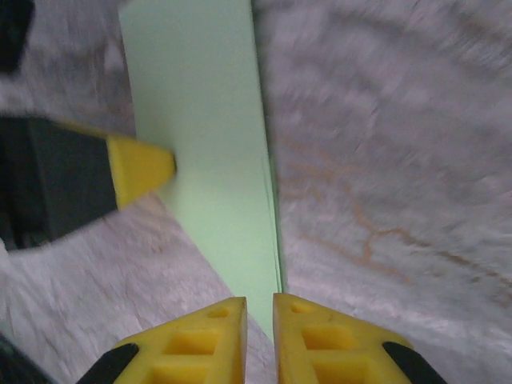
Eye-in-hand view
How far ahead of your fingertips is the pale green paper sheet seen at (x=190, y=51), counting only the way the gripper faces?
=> 11.0 centimeters
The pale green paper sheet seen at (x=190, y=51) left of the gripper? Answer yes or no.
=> yes
